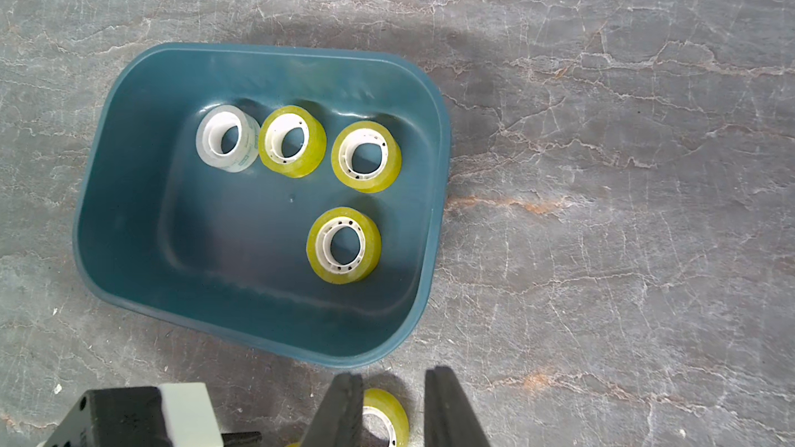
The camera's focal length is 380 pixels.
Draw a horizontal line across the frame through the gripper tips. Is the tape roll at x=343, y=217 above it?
Yes.
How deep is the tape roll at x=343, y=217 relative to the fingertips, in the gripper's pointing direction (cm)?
16.0cm along the approach axis.
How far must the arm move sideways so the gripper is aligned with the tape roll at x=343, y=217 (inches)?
Close to 1.4in left.
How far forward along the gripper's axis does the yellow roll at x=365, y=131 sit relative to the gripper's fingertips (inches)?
It's 7.6in.
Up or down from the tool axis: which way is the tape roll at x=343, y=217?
It's down in the gripper's frame.
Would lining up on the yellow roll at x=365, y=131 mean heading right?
no
